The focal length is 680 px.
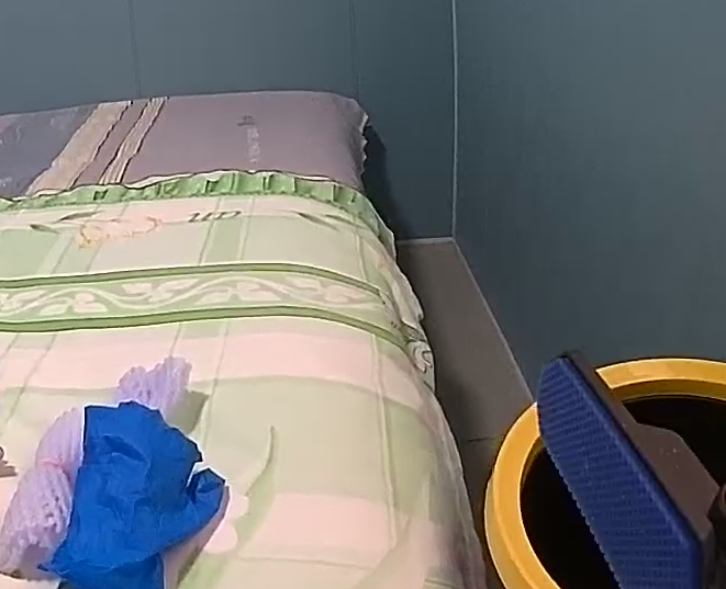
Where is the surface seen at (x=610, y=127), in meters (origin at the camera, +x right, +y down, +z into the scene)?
(0.346, -0.215, 0.869)

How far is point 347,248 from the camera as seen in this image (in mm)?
744

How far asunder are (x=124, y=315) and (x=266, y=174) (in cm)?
46.1

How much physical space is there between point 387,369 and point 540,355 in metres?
0.764

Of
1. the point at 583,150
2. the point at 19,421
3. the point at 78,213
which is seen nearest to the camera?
the point at 19,421

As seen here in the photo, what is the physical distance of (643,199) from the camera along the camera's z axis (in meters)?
0.803

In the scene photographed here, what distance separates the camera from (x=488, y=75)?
4.739 feet

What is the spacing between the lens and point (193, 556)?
35.7cm

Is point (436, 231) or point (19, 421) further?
point (436, 231)

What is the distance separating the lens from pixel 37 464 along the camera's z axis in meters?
0.386

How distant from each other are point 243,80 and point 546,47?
0.919 meters

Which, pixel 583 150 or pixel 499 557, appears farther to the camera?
pixel 583 150

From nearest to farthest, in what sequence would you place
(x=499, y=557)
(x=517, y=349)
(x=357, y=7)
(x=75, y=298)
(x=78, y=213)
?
(x=499, y=557) < (x=75, y=298) < (x=78, y=213) < (x=517, y=349) < (x=357, y=7)

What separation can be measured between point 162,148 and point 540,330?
806 mm

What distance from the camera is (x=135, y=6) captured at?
1.585 metres

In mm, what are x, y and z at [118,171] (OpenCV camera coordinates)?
(-432, -211, 1122)

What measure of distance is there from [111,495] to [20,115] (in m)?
1.637

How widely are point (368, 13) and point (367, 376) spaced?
4.508 ft

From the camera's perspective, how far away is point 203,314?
1.957 feet

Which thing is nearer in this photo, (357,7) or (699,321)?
(699,321)

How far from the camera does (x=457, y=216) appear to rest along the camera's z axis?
6.209 ft

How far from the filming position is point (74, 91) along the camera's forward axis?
1.677 m

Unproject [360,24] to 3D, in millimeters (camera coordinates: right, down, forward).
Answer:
(4, -701, 1665)
